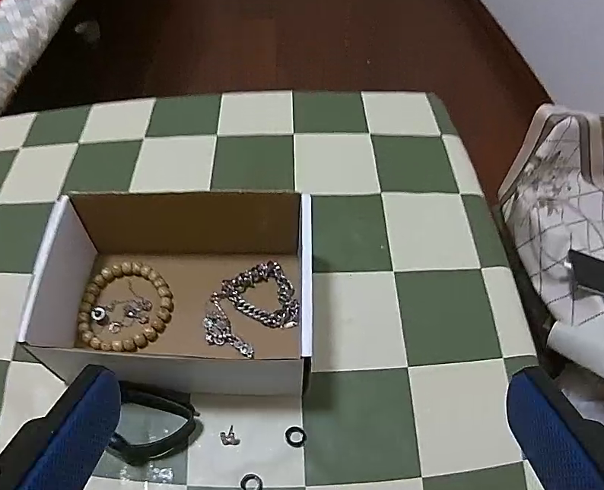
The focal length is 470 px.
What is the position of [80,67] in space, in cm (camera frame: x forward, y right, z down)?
(128.0, -69.7, -55.0)

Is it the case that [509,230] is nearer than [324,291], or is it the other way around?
[324,291]

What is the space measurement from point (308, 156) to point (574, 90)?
929 millimetres

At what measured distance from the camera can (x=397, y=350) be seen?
0.326 meters

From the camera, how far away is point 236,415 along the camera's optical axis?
0.297 meters

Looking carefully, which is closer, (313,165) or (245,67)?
(313,165)

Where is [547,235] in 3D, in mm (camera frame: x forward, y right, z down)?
(681, 393, -15)

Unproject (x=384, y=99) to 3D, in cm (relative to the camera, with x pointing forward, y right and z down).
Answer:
(49.1, 9.0, -15.9)

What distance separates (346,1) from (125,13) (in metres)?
0.809

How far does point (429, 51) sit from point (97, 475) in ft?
4.700

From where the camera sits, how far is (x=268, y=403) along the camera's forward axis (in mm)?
302

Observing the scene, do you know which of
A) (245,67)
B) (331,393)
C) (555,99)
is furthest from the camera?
(245,67)

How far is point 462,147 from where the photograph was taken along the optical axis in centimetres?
45.2

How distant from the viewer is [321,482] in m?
0.272

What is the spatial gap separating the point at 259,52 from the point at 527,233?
953 millimetres

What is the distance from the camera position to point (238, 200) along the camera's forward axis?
1.051 ft

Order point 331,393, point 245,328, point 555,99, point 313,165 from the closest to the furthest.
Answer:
point 331,393 < point 245,328 < point 313,165 < point 555,99

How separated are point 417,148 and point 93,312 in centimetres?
32.9

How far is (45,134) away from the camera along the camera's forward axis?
0.454 metres

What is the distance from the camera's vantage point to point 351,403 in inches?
11.94

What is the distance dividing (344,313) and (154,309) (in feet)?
0.466

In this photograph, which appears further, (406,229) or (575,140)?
(575,140)

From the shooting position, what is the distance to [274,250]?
36.4cm
